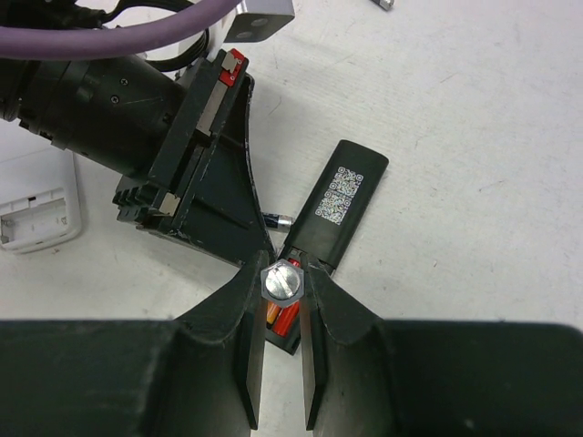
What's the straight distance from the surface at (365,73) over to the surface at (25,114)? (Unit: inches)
9.5
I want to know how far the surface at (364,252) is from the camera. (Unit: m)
0.249
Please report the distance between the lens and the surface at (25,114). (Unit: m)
0.150
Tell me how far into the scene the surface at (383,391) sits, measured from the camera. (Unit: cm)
3.3
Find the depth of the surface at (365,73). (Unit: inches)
11.7
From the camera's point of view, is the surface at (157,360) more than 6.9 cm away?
No.
